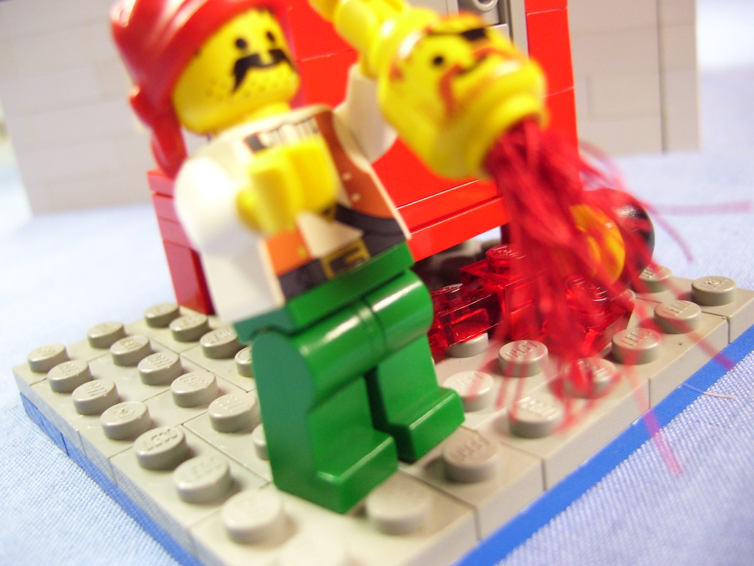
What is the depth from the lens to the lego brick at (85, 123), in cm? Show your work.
Opposite edges: (27, 131), (138, 121)
Physical span parallel to the image plane ≈ 3.0 cm
Apparent span = √((138 − 27)² + (131 − 121)²) = 111 px
Focal length ≈ 780 px
Distance from the camera = focal length × physical span / apparent span = 780 × 3.0 / 111 = 21.1 cm
